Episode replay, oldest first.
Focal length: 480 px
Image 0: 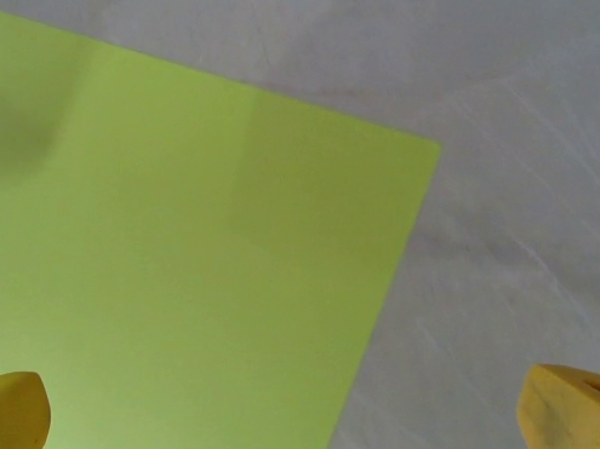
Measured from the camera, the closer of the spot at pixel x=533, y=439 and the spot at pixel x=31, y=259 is the spot at pixel x=533, y=439.
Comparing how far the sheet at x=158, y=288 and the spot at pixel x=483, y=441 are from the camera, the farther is the sheet at x=158, y=288.
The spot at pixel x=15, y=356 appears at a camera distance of 17 cm.
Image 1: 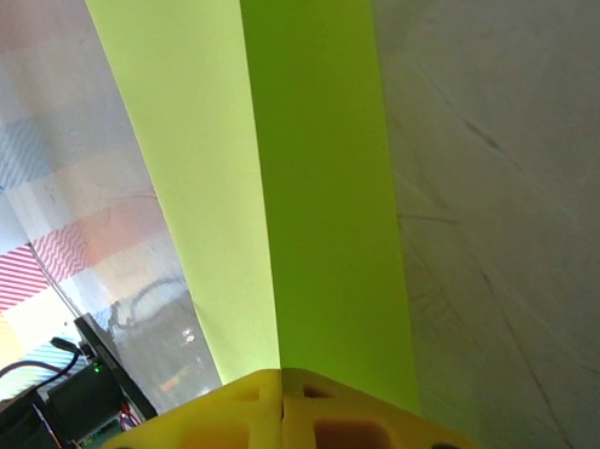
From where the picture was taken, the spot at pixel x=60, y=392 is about 45 cm away.
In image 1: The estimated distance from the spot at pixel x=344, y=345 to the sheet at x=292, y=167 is 3 cm.
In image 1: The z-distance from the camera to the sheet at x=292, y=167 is 7 cm.
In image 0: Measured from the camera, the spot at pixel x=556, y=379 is 8 cm away.
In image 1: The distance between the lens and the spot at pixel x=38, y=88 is 21 cm.
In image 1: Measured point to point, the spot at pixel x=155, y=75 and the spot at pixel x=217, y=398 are 8 cm apart.
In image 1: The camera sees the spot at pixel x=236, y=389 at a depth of 8 cm.
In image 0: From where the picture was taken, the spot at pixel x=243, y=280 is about 14 cm away.
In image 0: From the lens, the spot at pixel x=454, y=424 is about 13 cm away.
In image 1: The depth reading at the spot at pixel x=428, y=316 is 8 cm.
